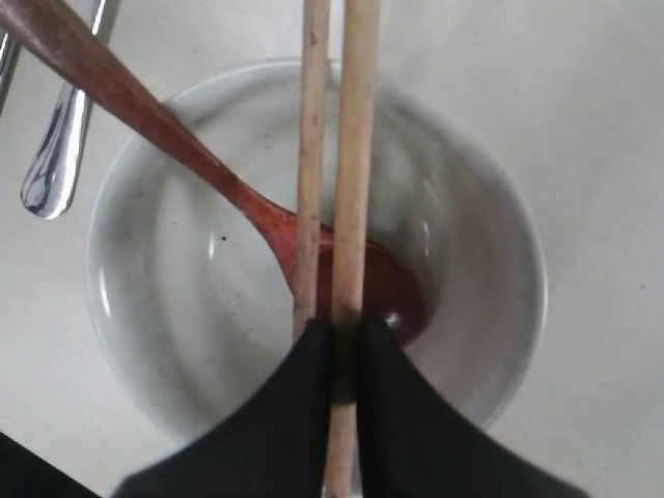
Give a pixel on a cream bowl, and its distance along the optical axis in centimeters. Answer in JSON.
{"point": [157, 342], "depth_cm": 17.0}
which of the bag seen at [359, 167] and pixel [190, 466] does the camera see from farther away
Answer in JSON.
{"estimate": null}
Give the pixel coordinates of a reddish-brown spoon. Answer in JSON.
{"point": [157, 119]}
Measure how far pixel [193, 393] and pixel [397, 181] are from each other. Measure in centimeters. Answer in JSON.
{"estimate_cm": 10.1}
